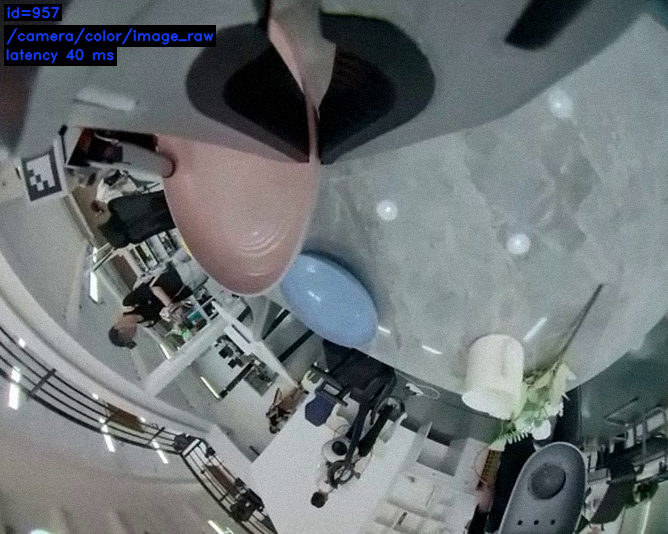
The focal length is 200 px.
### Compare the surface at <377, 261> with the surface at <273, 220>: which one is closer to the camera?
the surface at <273, 220>

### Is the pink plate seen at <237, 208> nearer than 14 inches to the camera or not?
yes

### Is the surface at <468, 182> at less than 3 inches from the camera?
no

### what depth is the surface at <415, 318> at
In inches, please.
12.8 inches

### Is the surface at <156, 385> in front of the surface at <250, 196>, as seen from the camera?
no

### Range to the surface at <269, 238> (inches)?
6.0 inches

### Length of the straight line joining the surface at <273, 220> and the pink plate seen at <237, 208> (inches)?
1.8 inches

